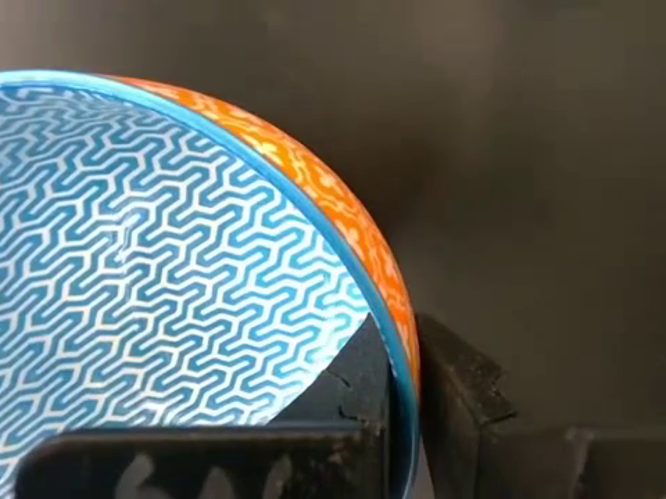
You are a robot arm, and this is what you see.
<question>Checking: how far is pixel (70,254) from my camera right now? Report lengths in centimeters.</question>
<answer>12.0</answer>
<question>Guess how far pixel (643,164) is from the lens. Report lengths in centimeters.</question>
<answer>16.1</answer>
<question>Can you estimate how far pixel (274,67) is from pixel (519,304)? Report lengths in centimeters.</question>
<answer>13.5</answer>
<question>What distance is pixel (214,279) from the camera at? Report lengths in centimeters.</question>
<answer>12.3</answer>
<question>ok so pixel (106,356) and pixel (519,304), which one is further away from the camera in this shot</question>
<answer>pixel (519,304)</answer>
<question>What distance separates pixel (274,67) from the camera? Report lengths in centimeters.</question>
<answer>17.0</answer>
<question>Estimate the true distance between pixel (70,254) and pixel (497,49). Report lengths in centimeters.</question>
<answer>15.2</answer>
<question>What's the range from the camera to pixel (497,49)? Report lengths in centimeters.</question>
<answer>15.8</answer>
